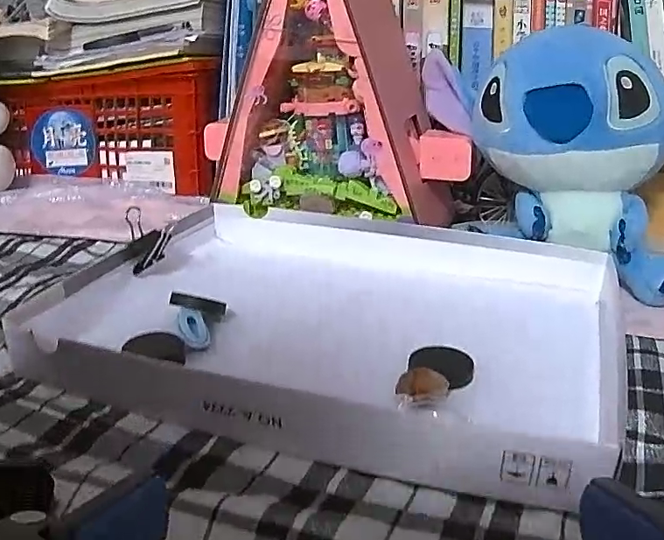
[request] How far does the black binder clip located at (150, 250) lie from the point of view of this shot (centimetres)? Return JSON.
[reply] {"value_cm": 42.1}
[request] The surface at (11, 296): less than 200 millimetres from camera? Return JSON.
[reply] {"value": false}
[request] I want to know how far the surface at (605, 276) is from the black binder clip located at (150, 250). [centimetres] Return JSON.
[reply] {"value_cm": 29.9}
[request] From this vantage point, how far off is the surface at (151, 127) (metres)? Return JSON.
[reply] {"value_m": 0.624}
